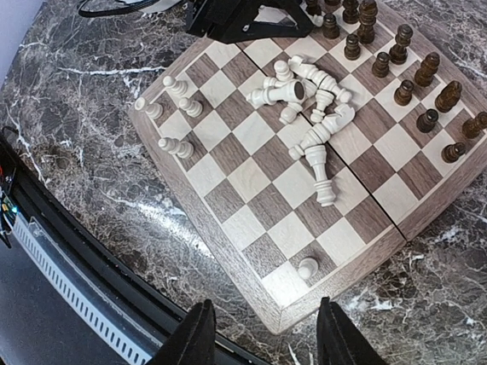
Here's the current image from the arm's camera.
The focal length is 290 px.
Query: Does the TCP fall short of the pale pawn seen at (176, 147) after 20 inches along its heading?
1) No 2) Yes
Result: 1
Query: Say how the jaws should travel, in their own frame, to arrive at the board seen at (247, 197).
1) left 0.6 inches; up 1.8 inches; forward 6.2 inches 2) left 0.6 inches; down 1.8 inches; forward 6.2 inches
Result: 2
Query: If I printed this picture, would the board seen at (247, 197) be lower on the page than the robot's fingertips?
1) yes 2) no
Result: 2
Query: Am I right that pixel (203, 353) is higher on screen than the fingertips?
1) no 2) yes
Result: 1
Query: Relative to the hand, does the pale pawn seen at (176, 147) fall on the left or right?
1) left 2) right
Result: 1
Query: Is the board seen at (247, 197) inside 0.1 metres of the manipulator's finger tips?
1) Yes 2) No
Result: 2
